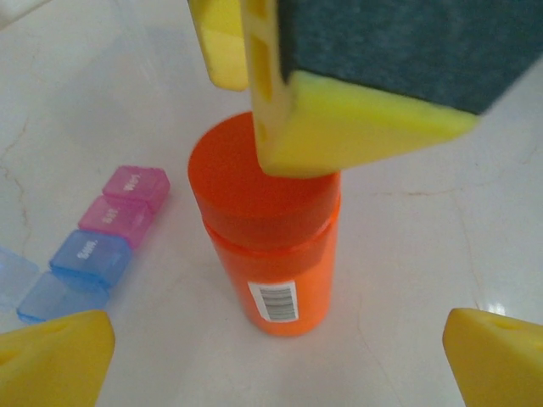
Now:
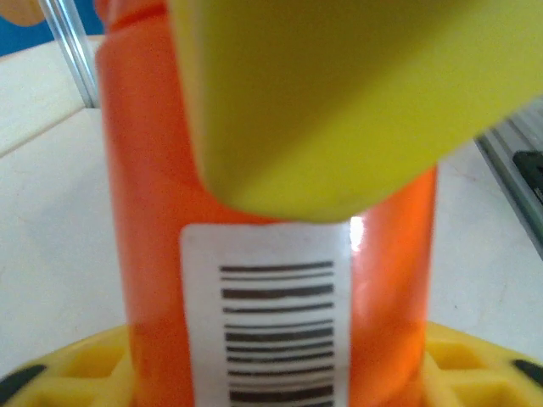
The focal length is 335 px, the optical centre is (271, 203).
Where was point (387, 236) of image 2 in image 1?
moved
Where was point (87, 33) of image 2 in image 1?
out of view
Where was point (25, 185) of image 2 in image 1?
[40, 48]
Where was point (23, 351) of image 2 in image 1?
[52, 185]
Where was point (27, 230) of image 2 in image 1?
[46, 88]
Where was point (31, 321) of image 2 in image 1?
[57, 163]
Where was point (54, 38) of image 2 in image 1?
out of view
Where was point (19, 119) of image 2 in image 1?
out of view
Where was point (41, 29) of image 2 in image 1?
out of view
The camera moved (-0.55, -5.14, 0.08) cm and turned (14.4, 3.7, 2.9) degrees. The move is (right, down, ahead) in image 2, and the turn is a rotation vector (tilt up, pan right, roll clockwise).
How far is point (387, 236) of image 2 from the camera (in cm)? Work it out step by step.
Match in image 1: it moved, so can't triangulate
Depth ~ 5.0 cm
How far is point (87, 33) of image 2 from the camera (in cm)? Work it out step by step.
Match in image 1: out of view, so can't triangulate
Depth ~ 65.3 cm
